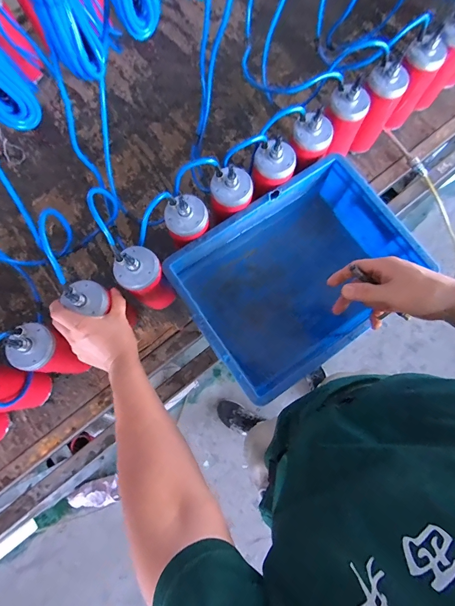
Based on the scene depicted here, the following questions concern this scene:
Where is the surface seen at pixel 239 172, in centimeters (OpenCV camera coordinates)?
(2.2, -23.1, 54.7)

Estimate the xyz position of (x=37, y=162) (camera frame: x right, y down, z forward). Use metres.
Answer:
(-0.465, -0.343, 0.759)

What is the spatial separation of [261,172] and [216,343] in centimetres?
32.0

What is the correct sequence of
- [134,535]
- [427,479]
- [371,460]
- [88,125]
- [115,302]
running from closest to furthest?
1. [427,479]
2. [371,460]
3. [134,535]
4. [115,302]
5. [88,125]

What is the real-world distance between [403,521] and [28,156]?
3.163 ft

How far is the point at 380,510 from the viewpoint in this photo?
8.57 inches

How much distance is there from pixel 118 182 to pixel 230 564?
0.757m

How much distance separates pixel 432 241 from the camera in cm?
156.0

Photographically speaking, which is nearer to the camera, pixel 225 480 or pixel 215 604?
pixel 215 604

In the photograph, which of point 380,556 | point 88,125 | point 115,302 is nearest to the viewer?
point 380,556

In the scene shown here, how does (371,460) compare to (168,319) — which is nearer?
(371,460)

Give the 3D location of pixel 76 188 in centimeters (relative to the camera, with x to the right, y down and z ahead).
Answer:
(-36.0, -27.3, 73.9)

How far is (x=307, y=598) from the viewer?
0.201m

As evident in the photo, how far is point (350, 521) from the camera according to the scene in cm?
22.9

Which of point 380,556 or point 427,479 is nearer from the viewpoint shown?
point 380,556

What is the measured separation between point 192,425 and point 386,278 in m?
1.179

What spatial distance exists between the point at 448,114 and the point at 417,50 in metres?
0.227

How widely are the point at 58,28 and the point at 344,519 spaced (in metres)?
0.565

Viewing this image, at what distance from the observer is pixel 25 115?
0.401 m

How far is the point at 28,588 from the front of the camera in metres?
1.253

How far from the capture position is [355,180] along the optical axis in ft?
1.906

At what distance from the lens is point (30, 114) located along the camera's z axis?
1.315 ft

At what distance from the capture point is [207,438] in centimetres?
136.0
